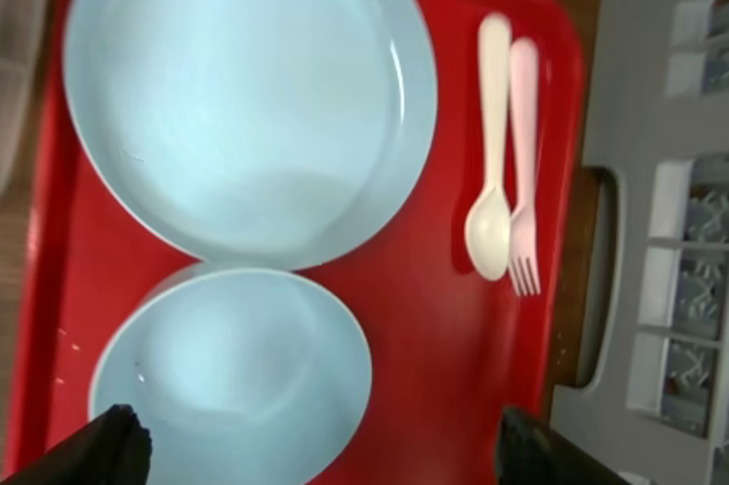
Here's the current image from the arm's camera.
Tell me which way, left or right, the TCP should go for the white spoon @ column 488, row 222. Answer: right
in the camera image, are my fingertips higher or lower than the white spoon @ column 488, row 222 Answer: lower
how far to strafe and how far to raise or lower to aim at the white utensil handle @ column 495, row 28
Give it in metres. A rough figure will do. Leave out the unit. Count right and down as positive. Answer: (0.10, -0.05)
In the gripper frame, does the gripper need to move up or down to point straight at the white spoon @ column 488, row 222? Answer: down
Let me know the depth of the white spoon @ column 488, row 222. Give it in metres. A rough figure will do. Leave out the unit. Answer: 0.32
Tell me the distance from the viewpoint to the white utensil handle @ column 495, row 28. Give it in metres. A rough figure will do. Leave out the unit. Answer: 0.31
